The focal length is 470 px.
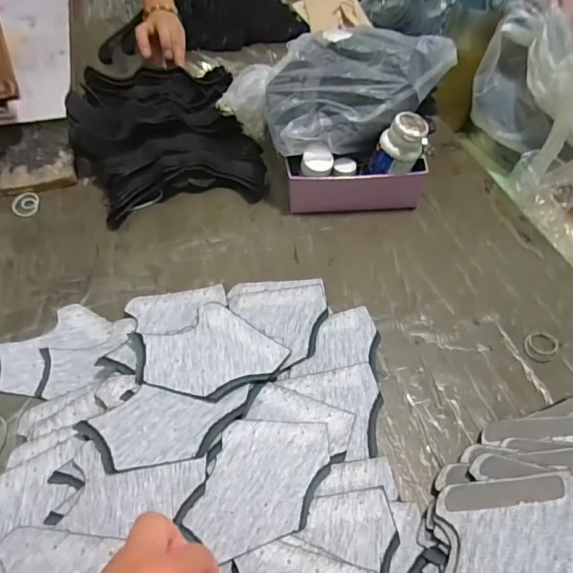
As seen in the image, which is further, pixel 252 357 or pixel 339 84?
pixel 339 84

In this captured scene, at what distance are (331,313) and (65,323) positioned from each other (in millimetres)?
279

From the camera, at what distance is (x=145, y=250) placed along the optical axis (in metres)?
0.56

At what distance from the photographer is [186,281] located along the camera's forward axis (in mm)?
530

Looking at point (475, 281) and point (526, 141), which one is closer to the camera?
point (475, 281)

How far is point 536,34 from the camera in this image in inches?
24.19

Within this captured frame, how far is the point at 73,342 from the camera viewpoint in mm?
476

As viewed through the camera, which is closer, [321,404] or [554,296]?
[321,404]

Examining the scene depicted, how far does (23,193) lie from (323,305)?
0.42 metres

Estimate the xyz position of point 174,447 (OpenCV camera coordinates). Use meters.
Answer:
(-0.094, 0.136, 0.394)

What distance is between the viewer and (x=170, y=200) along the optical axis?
0.61 m

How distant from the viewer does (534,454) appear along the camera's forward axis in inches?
15.32

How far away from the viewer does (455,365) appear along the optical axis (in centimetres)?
46.4

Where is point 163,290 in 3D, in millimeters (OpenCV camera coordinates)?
(-138, 4, 523)

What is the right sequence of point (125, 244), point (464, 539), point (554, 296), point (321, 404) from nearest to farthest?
point (464, 539)
point (321, 404)
point (554, 296)
point (125, 244)

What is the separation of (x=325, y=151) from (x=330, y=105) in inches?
1.99

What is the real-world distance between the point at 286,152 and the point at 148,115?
0.736 ft

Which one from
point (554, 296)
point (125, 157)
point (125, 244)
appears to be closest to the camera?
point (554, 296)

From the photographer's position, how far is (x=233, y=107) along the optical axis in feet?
1.88

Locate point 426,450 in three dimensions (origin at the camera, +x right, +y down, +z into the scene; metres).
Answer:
(0.124, 0.145, 0.413)

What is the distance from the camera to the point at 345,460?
0.40m

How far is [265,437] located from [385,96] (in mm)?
381

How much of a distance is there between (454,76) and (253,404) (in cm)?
58.9
